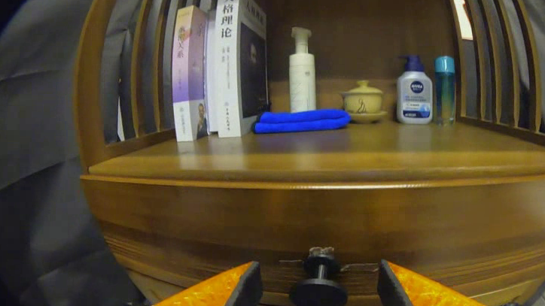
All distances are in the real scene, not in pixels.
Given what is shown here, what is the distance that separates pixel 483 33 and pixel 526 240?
0.383 meters

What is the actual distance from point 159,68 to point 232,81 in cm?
14.1

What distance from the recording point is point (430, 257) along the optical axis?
0.448 feet

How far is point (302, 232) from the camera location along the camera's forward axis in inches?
6.18

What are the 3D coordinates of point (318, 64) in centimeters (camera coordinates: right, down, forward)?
(8.3, -20.6, 46.0)

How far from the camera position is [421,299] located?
77 millimetres

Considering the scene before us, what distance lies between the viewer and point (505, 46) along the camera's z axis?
0.195 meters

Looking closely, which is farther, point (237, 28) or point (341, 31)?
point (341, 31)

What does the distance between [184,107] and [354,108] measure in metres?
0.262

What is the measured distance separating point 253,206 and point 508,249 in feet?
0.696

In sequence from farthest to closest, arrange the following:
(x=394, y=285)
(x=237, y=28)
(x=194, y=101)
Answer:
1. (x=194, y=101)
2. (x=237, y=28)
3. (x=394, y=285)

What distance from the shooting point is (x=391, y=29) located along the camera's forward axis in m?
0.402

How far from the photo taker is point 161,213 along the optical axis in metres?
0.190

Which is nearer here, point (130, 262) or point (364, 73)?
point (130, 262)

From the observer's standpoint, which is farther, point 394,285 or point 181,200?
point 181,200

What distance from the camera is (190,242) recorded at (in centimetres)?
18.8

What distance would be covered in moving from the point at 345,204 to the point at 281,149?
4.00 inches

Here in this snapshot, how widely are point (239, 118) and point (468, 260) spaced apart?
315mm

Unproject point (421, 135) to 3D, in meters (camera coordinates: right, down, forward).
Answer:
(0.177, -0.027, 0.258)

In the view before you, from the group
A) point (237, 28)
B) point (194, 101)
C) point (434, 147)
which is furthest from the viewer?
point (194, 101)

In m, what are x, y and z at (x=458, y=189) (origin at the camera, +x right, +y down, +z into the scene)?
(0.117, 0.025, 0.123)

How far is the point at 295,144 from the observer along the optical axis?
249mm

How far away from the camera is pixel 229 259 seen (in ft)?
0.588
